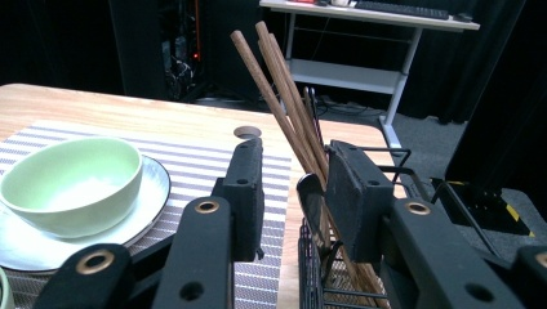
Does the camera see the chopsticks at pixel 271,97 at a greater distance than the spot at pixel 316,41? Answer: nope
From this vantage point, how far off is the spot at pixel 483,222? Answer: 1.18 m
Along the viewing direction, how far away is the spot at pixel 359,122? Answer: 1.97 m
